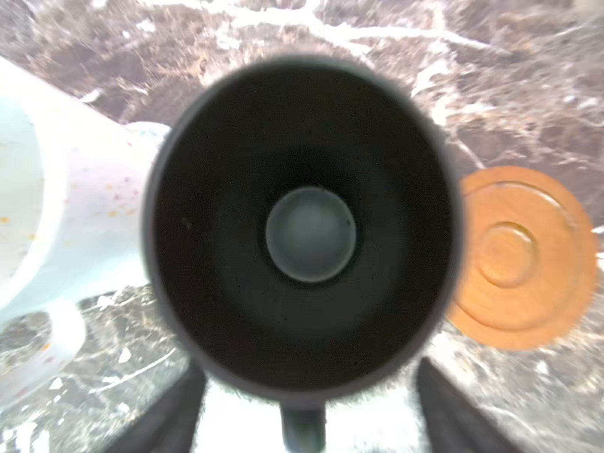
For this image, determine the depth of the point at 330,28. [mm] Leave out the unit.
183
What distance is the bare brown coaster @ 517,259 from the camera at? [mm] Leave out the unit.
160
Range to the point at 99,394? [mm] Leave out the unit.
181
Checking: how far is the point at 517,369 from my camera right now? [mm] Leave out the unit.
166
Would you say the point at 367,22 is behind the point at 185,376, depth-wise, from the camera's view? (yes/no)
yes
Does the point at 51,137 fall at a range of less than 200 mm from the camera? (yes/no)
yes
What's the distance to the point at 504,419 from the camera position? [mm] Leave out the unit.
165
Based on this photo, what's the distance between the point at 504,419 and the point at 51,137? [mm] Leave out the unit.
271
